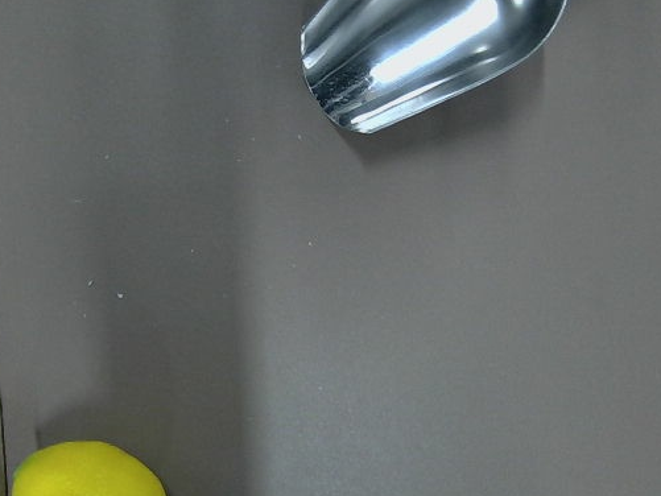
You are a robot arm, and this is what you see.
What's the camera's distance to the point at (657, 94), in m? About 0.354 m.
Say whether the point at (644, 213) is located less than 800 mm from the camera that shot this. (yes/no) Yes.
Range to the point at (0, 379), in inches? About 14.6 in.
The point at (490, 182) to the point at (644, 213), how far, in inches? About 3.6 in.
